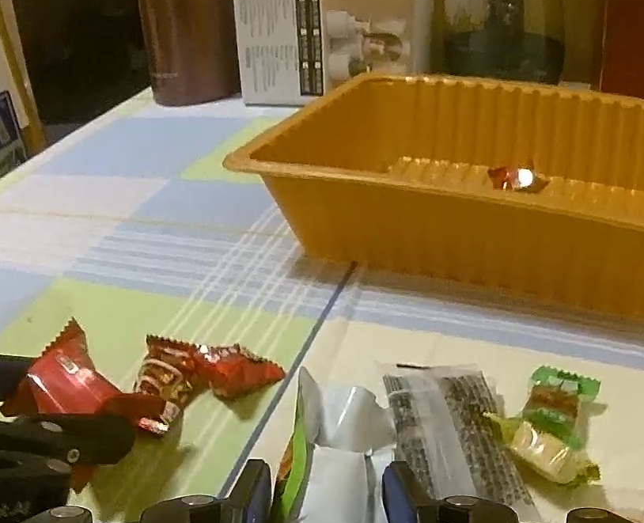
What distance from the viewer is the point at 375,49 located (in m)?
0.543

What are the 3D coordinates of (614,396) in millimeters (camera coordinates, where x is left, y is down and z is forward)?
(-125, 54, 226)

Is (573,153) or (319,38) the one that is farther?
(319,38)

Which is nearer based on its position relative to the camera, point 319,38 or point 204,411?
point 204,411

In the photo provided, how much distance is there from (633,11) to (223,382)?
48.5 cm

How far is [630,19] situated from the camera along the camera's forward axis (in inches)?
18.31

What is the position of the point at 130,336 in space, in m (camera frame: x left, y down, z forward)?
(0.099, 0.037, 0.294)

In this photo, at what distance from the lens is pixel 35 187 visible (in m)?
0.492

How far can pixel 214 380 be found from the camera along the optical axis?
245 mm

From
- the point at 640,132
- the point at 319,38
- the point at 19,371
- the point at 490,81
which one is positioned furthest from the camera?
the point at 319,38

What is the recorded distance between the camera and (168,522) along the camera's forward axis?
3.19 inches

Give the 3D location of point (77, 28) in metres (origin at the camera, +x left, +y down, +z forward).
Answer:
(0.411, -0.407, 0.895)

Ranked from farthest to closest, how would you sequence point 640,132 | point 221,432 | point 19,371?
point 640,132 > point 221,432 > point 19,371

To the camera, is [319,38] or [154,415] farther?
[319,38]

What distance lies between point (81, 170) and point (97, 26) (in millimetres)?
506

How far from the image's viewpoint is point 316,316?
298mm

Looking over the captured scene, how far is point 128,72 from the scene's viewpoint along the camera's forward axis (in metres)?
0.911

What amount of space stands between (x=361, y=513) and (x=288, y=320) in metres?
0.184

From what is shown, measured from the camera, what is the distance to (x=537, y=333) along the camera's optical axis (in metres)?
0.267

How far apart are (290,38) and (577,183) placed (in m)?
0.315

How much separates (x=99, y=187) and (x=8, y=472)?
0.383 meters

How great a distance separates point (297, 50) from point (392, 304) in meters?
0.361

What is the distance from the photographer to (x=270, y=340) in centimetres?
28.5
